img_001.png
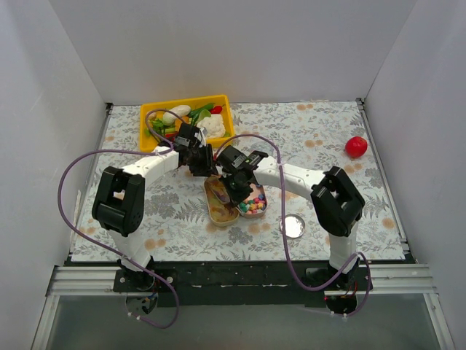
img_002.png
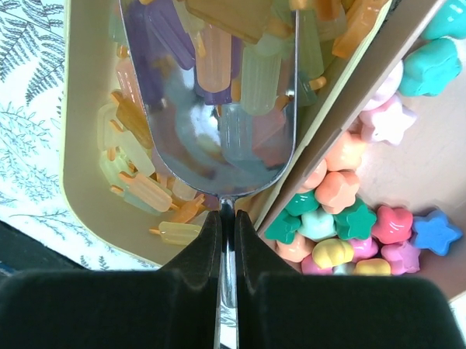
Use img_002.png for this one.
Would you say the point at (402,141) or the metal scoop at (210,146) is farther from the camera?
the point at (402,141)

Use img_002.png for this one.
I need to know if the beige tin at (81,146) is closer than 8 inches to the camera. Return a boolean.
true

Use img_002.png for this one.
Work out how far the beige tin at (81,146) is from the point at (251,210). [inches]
3.6 inches

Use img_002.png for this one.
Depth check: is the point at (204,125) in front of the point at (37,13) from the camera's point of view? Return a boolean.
true

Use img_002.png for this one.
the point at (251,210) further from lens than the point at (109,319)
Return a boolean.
true

